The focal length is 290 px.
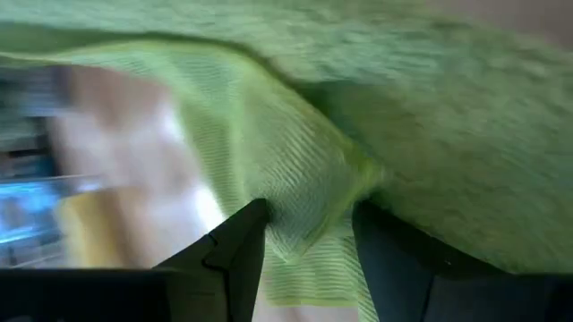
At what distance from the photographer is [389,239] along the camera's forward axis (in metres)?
0.078

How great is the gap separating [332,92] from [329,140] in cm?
1.7

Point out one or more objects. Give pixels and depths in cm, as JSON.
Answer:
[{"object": "towel", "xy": [308, 223], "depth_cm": 10.4}]

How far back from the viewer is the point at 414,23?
75mm

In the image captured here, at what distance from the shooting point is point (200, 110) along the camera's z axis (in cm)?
14.4

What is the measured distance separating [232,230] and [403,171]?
0.166ft

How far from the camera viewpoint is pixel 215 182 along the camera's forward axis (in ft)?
0.471

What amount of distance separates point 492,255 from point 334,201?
1.78 inches

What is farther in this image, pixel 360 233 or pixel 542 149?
pixel 360 233

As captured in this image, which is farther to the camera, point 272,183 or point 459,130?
point 272,183

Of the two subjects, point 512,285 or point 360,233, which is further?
point 360,233

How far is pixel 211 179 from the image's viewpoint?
0.146m

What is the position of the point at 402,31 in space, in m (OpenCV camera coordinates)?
(0.030, -0.035, 0.076)

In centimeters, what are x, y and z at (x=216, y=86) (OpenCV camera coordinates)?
(-3.3, -3.6, 13.2)

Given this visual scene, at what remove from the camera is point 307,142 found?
0.099 meters

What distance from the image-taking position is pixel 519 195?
0.066m

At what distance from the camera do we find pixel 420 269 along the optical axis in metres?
0.064

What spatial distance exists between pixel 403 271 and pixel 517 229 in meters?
0.028
